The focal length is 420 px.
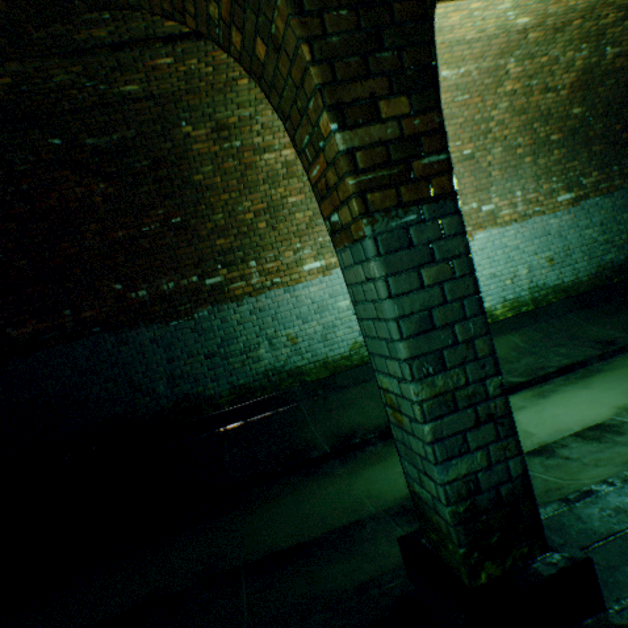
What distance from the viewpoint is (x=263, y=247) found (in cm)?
662

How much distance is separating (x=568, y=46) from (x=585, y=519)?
23.2 ft

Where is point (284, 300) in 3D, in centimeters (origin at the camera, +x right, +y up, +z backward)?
(-49, 23, -676)

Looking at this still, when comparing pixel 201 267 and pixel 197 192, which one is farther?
pixel 201 267

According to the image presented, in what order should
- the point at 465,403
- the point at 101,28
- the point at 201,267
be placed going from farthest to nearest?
the point at 201,267 > the point at 101,28 > the point at 465,403

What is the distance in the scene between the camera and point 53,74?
12.1ft

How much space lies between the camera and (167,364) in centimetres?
635

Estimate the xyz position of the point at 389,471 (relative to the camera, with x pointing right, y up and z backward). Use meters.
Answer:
(0.81, -1.70, -4.74)

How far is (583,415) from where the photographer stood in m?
4.84

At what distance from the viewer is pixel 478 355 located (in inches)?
75.6

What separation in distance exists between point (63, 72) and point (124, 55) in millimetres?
593

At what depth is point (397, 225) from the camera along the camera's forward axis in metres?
1.82

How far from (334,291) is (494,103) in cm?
404

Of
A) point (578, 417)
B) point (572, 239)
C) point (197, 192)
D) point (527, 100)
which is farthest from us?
point (572, 239)

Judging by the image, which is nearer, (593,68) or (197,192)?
(197,192)

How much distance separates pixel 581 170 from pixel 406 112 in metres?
7.96

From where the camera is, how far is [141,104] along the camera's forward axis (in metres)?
4.74

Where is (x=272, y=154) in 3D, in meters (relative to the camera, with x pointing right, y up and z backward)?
(-0.62, 2.36, -6.06)

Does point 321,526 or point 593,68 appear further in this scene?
point 593,68

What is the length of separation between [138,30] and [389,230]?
3422mm

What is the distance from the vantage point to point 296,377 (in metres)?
6.82

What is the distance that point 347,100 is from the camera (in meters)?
1.73

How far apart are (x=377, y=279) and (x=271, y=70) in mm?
1180
